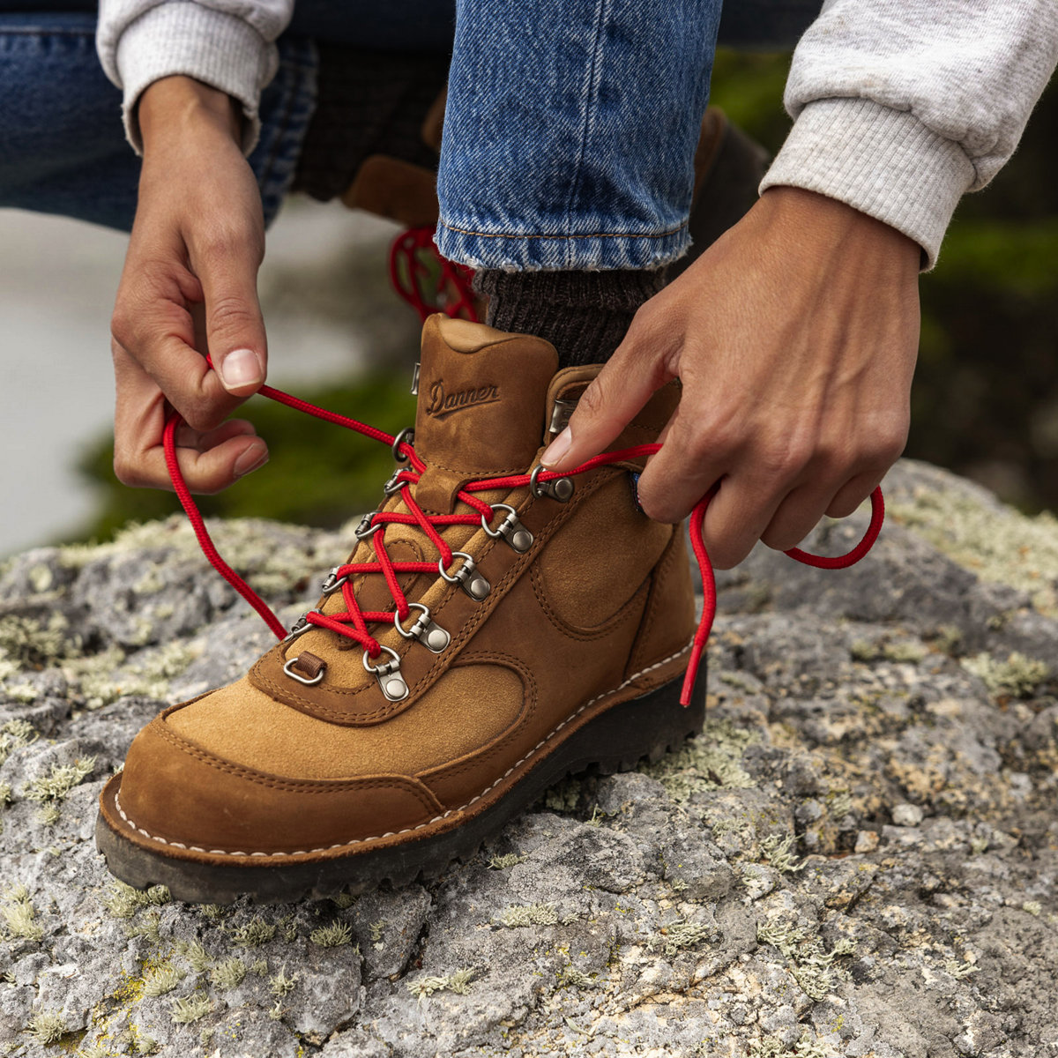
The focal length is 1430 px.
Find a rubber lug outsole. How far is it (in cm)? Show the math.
Pixel: (425, 853)
Edge pixels: (133, 887), (700, 726)
Apparent size = sqrt((700 - 133)^2 + (887 - 726)^2) = 589 px
True size ≈ 25.7 cm
Distance from the camera = focal length * true size / apparent size = 1430 * 25.7 / 589 = 62.4 cm
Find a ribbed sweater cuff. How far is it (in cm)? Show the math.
Pixel: (877, 166)
Edge pixels: (790, 132), (957, 197)
Apparent size = sqrt((957 - 790)^2 + (197 - 132)^2) = 179 px
True size ≈ 6.9 cm
Distance from the camera = focal length * true size / apparent size = 1430 * 6.9 / 179 = 55.1 cm
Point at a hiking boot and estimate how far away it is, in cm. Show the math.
Pixel: (432, 659)
Edge pixels: (178, 896), (677, 397)
Apparent size = sqrt((677 - 178)^2 + (896 - 397)^2) = 706 px
True size ≈ 31.3 cm
Distance from the camera = focal length * true size / apparent size = 1430 * 31.3 / 706 = 63.4 cm
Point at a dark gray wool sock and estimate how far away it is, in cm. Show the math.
Pixel: (569, 308)
Edge pixels: (488, 306), (660, 289)
Apparent size = sqrt((660 - 488)^2 + (306 - 289)^2) = 173 px
True size ≈ 7.7 cm
Distance from the camera = focal length * true size / apparent size = 1430 * 7.7 / 173 = 63.6 cm
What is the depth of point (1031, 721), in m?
0.821
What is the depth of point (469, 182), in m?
0.601
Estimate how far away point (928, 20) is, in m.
0.555
